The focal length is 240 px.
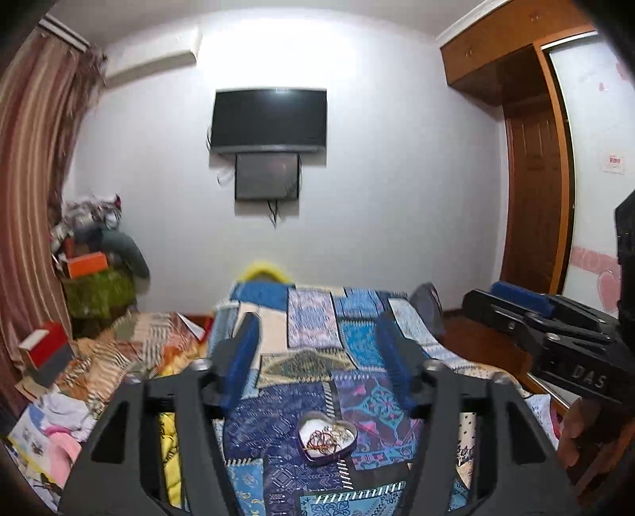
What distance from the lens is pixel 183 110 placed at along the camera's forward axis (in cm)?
126.9

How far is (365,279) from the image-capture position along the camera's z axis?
1.725 m

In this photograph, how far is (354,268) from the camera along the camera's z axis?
66.61 inches

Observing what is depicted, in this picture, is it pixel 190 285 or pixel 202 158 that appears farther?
pixel 190 285

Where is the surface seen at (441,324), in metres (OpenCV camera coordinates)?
(0.886, 0.489, 1.551)

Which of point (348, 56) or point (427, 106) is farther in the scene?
point (427, 106)

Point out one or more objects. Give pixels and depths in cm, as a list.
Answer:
- dark television [270, 120]: 132.0 cm
- blue patchwork bedspread [317, 349]: 66.4 cm

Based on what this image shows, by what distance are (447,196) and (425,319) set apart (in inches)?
37.47

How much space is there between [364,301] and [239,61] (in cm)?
174.0

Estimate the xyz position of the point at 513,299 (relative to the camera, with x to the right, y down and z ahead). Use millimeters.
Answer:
(130, 29, 122)

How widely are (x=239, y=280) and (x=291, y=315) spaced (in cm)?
88.0

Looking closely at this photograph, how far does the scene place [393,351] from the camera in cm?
8.8

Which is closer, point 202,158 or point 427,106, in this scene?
point 202,158

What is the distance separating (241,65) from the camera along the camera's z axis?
125.4cm

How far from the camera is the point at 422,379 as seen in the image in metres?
0.070

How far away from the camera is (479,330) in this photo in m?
1.696

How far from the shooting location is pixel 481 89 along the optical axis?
1.347 m

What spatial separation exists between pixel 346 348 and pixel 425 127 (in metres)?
1.679
